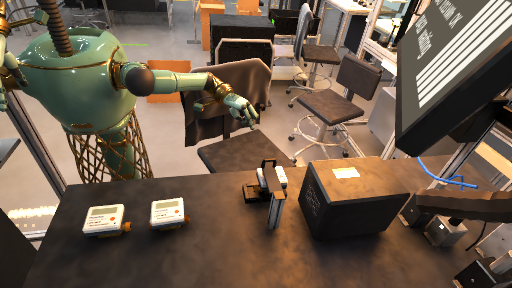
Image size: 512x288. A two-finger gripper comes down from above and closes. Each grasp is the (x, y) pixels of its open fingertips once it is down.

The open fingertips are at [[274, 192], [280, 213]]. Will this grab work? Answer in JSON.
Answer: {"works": true}

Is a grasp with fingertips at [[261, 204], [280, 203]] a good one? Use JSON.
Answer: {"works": false, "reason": "finger_hits_object"}

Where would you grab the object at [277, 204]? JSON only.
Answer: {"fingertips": [[267, 199], [288, 204]]}

